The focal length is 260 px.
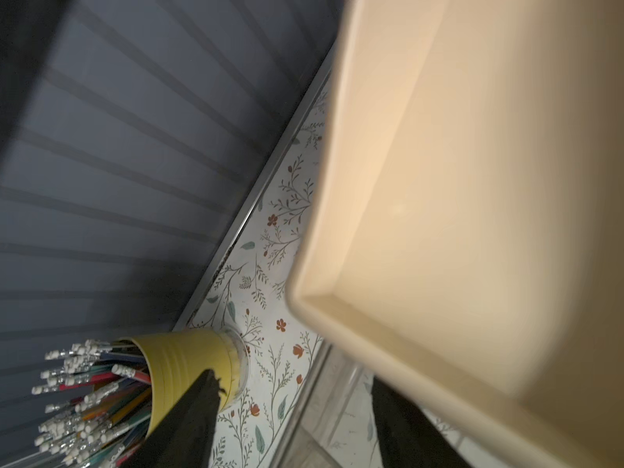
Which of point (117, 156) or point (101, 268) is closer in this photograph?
point (117, 156)

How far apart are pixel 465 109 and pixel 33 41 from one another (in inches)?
11.85

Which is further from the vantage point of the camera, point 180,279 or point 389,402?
point 180,279

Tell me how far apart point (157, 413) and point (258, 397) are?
0.153 metres

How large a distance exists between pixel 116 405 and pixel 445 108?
34.4 cm

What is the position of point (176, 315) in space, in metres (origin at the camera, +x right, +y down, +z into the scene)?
(-0.243, 0.136, 0.450)

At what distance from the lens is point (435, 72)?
0.277ft

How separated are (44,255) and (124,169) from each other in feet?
0.393

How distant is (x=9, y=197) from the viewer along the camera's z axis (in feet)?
0.717

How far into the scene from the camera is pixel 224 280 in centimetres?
42.7

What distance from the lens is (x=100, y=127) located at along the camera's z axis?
243 mm

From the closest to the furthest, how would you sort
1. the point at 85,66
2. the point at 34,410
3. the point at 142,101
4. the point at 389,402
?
1. the point at 389,402
2. the point at 85,66
3. the point at 142,101
4. the point at 34,410

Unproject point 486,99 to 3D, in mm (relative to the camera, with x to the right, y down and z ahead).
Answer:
(51, -37, 81)

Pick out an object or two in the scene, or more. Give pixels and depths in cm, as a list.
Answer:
- cream organizer (465,202): 8.2 cm
- ribbed grey wall (102,162): 25.9 cm

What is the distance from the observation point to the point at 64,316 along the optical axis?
306 millimetres

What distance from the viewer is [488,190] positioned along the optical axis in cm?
8.0

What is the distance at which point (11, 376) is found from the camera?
0.969 feet

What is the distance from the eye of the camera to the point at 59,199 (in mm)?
247
